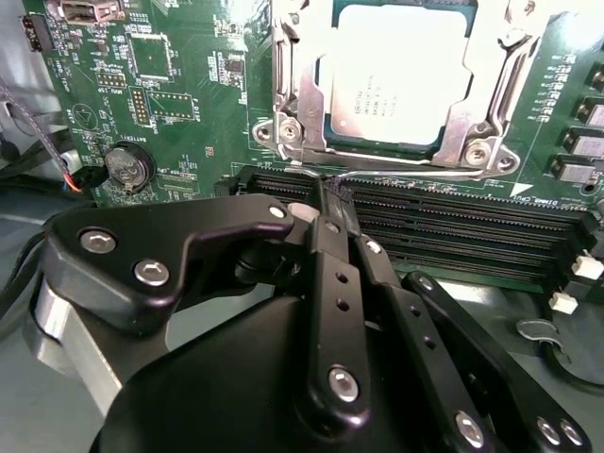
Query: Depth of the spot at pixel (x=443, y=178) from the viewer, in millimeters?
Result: about 149 millimeters
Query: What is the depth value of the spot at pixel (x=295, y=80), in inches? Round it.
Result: about 5 inches
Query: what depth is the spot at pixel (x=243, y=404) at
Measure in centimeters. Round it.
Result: about 6 centimeters
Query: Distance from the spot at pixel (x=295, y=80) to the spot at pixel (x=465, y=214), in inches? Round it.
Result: about 3 inches
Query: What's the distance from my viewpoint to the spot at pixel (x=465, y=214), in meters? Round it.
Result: about 0.15 meters
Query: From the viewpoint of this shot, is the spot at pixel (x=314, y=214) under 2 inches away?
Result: no
